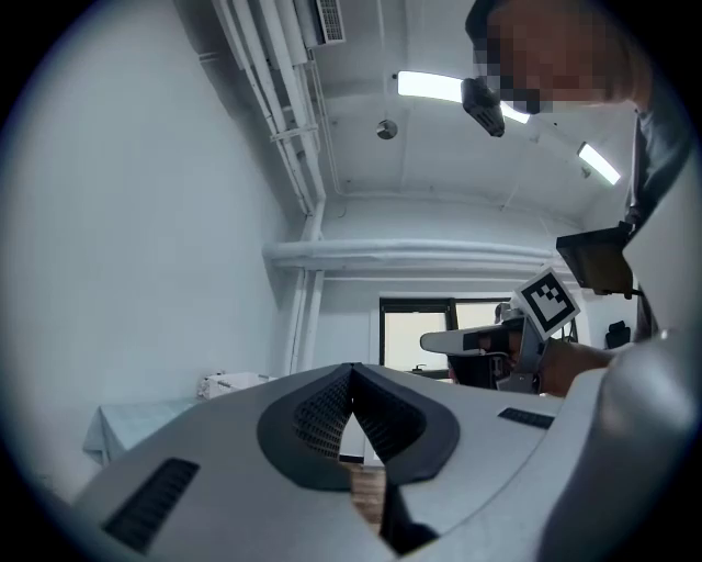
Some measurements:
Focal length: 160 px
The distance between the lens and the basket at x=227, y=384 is 0.59 meters.
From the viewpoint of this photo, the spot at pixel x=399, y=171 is 1.99 meters away.
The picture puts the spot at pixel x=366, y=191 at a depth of 2.22 meters.
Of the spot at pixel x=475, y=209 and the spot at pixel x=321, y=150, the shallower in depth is the spot at pixel x=321, y=150.
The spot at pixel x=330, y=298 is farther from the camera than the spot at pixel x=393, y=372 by 1.75 meters.
